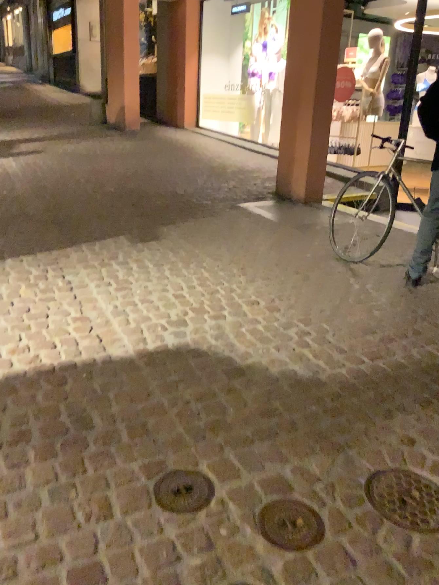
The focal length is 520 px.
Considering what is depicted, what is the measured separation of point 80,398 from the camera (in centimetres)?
218

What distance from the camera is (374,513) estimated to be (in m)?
1.71

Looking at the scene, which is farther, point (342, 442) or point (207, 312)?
point (207, 312)

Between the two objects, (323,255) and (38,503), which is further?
(323,255)

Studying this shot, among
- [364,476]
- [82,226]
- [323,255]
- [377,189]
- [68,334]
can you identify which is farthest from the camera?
[82,226]

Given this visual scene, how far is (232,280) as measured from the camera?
11.4 feet

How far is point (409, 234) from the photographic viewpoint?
383cm

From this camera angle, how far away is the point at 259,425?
209 centimetres

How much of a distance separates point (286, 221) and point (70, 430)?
334 cm

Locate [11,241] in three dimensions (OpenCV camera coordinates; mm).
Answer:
(-1550, -382, 3883)

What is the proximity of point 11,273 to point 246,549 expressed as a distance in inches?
95.8

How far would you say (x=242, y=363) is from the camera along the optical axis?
252 cm

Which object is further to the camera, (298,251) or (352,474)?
(298,251)

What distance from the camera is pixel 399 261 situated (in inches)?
150

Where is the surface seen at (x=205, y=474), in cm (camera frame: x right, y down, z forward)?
(-5, 63, 182)

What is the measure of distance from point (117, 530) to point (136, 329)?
1.30 metres

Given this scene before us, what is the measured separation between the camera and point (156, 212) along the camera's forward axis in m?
4.88

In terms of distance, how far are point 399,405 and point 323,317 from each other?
855 mm

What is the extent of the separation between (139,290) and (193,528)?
1826 millimetres

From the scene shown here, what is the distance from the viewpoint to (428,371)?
101 inches

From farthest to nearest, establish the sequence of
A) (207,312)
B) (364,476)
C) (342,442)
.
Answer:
(207,312) → (342,442) → (364,476)

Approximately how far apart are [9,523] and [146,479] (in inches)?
17.3

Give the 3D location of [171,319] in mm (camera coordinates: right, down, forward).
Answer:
(-269, 151, 2900)
